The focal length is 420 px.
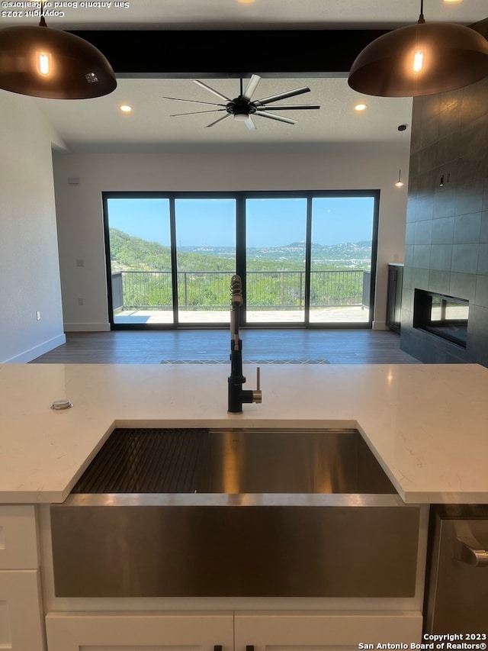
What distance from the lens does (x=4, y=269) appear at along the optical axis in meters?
4.73

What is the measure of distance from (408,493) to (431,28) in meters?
1.21

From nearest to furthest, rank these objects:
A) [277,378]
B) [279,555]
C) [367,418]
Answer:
[279,555], [367,418], [277,378]

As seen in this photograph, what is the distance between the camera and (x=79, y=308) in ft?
23.9

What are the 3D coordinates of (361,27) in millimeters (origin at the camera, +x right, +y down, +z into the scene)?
(1062, -2688, 3814)

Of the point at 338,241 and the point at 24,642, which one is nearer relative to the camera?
the point at 24,642

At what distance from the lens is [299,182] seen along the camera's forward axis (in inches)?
279

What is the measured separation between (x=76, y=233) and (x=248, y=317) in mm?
3266

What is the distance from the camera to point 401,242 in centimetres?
718

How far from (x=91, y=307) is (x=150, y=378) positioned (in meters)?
6.13

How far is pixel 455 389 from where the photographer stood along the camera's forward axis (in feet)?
4.81

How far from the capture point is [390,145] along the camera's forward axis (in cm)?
681

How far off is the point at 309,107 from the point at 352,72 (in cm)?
329

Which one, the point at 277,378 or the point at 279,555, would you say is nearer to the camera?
the point at 279,555

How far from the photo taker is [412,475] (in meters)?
0.89

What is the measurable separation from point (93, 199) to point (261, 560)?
23.6 feet

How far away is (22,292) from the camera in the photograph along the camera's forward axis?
5137 millimetres

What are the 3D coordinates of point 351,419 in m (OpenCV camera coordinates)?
(0.31, 0.27, 1.21)

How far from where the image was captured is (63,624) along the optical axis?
874mm

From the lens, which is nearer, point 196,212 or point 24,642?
point 24,642

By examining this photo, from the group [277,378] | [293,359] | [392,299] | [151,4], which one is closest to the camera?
[277,378]

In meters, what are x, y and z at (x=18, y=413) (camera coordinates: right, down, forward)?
(-0.67, 0.26, 1.26)

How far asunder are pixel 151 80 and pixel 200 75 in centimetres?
123
